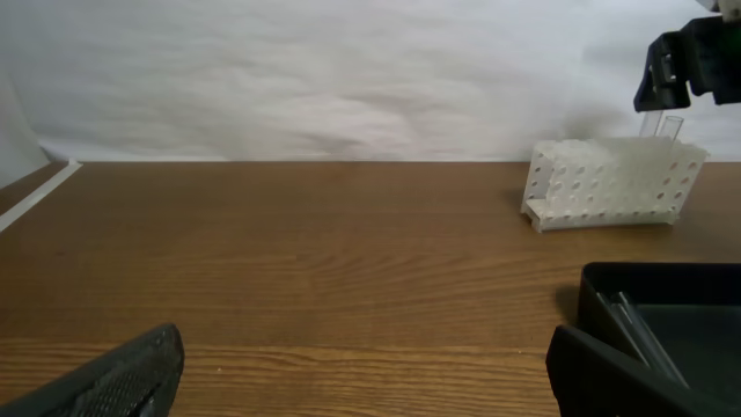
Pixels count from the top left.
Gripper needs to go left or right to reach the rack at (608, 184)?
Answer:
It's right for the rack at (608, 184).
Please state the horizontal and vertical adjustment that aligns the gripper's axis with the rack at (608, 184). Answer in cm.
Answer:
Move 25.9 cm right and 9.0 cm down.
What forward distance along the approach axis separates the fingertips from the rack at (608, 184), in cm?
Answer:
33.9 cm more.
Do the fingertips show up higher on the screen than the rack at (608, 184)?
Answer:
No.
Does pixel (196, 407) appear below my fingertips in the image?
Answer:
Yes.
